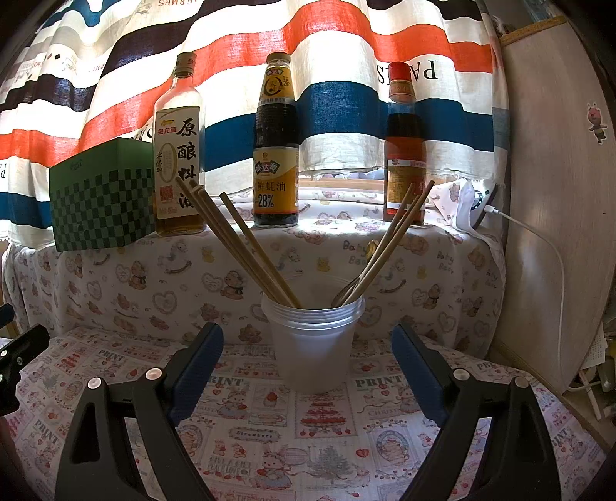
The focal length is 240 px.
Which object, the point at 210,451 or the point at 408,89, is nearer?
the point at 210,451

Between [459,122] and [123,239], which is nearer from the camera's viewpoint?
[123,239]

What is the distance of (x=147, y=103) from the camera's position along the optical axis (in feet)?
0.850

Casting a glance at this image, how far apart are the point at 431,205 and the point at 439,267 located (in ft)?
0.511

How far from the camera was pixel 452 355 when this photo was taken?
10.23 inches

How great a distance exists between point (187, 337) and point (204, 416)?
130 millimetres

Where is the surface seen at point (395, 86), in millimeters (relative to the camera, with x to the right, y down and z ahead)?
(128, -253, 258)

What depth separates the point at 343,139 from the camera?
0.229 meters

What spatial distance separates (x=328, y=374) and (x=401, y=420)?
0.087 m

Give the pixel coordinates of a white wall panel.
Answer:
(554, 193)

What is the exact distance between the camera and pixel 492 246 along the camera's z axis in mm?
261

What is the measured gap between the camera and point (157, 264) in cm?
24.7

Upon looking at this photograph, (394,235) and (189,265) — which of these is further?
(189,265)

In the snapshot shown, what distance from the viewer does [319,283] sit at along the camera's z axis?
0.882 feet

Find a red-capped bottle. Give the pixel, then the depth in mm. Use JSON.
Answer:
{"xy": [404, 150], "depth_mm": 278}

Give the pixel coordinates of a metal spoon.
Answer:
(340, 297)

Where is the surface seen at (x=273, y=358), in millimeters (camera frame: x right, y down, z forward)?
(-42, 120, 269)

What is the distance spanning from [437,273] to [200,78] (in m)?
0.425

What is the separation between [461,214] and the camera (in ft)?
0.949

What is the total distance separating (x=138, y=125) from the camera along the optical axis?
27.7 cm
